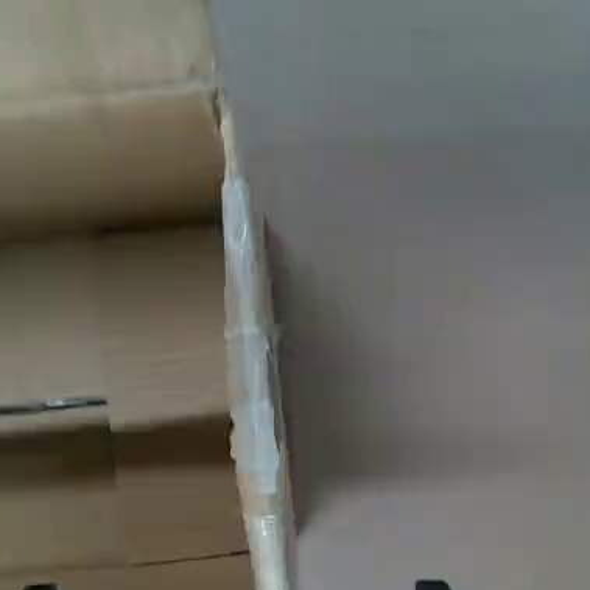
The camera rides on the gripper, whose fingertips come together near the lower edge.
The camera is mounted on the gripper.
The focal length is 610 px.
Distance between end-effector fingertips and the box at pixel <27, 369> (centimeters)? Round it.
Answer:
About 30 centimeters from the box at pixel <27, 369>.
